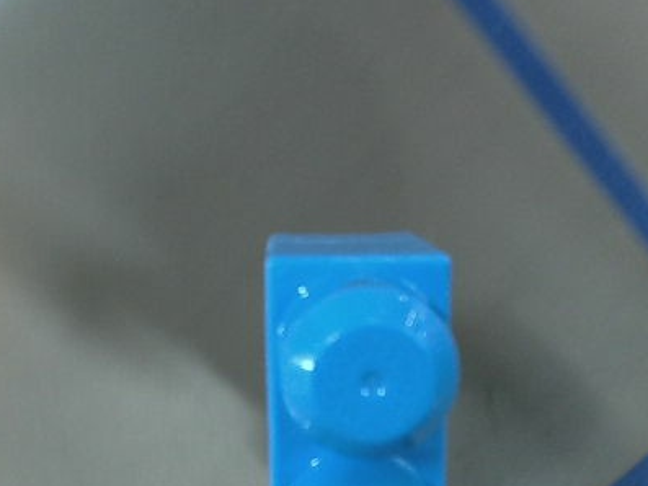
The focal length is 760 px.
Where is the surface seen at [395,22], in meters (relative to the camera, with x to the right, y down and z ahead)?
(0.020, -0.062, 0.219)

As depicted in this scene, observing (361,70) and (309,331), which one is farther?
(361,70)

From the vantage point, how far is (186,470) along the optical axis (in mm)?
230

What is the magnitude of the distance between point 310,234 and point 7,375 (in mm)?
101

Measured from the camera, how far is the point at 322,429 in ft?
0.371

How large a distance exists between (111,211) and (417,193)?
0.089 meters

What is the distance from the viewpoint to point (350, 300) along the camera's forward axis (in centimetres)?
11.4

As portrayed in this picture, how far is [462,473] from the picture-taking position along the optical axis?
235mm

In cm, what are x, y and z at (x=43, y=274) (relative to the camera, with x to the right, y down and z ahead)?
(-8.3, 0.9, 22.1)

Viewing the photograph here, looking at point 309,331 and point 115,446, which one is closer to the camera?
point 309,331

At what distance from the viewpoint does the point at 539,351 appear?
0.232 metres

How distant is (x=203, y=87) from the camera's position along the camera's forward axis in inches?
8.58

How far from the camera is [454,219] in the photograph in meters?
0.226

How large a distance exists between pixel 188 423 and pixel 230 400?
0.015 metres

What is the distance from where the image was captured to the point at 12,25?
21.3 cm

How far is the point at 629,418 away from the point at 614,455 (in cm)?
1.3

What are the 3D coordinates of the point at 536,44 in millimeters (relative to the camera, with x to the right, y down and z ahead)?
(60, -56, 222)

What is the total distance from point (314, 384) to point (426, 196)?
123 millimetres

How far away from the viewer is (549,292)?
0.230m

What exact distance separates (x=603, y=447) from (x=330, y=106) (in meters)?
0.135
